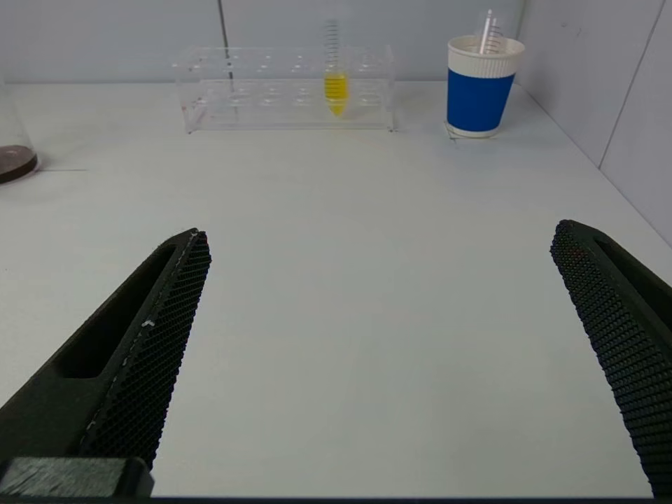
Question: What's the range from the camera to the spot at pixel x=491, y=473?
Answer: About 8.3 in

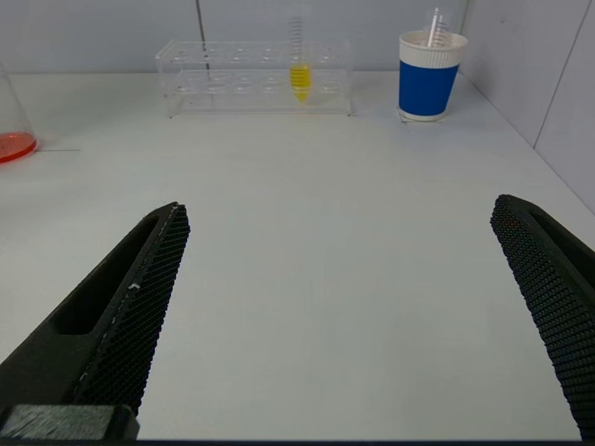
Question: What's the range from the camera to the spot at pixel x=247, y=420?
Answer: About 8.4 in

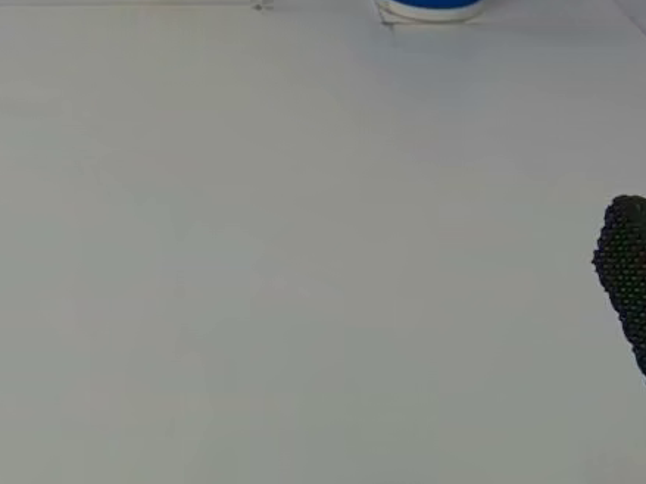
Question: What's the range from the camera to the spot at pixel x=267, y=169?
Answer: About 15.6 in

